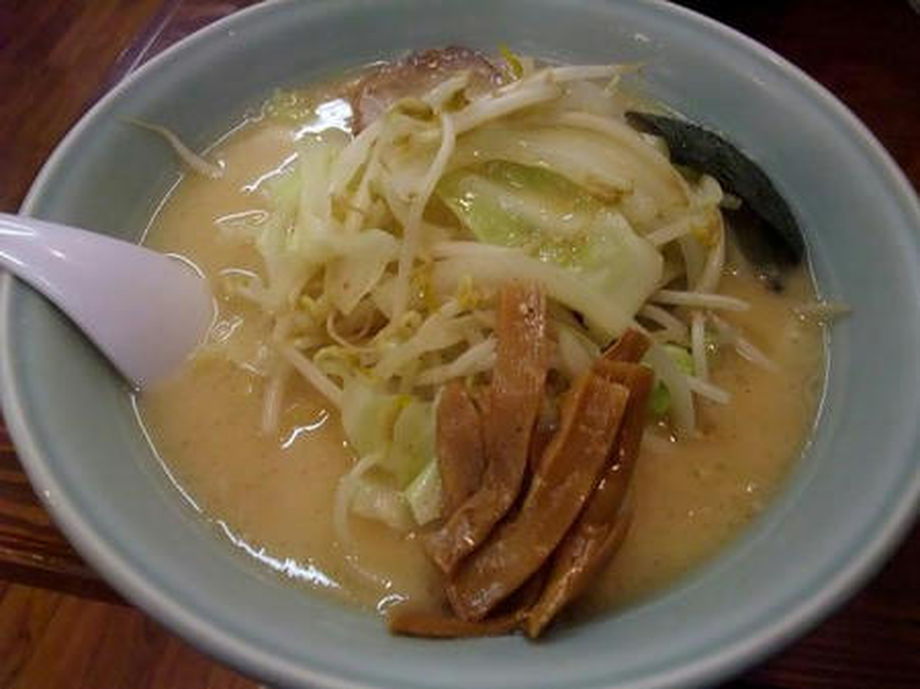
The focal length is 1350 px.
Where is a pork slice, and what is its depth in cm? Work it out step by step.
Position in the image: (418, 80)
Edges: (348, 99), (487, 60)
Apparent span = √((487 − 348)² + (99 − 60)²) = 144 px
Real span ≈ 3.6 cm
Distance = focal length × real span / apparent span = 1350 × 3.6 / 144 = 33.8 cm
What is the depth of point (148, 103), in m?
0.318
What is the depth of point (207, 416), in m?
0.290
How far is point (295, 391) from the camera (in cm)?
29.4
